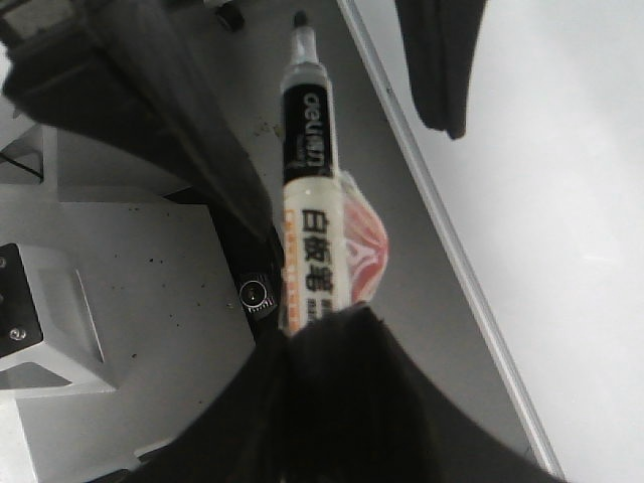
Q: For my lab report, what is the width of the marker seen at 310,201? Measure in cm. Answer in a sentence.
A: The marker seen at 310,201 is roughly 1.6 cm across.
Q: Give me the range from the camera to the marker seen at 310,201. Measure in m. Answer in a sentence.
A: The marker seen at 310,201 is at a depth of 0.127 m.
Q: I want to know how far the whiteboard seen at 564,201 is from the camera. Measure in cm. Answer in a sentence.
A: Along the camera's viewing axis, the whiteboard seen at 564,201 is 32.6 cm out.
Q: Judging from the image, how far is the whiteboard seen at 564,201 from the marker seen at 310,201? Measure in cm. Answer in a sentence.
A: The vector from the whiteboard seen at 564,201 to the marker seen at 310,201 has a length of 25.6 cm.
